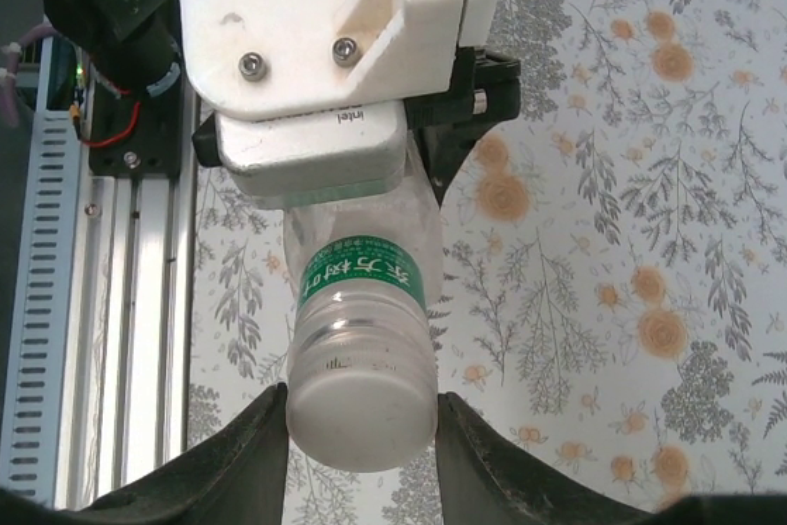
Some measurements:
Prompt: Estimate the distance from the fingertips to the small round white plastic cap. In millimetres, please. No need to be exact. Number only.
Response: 8

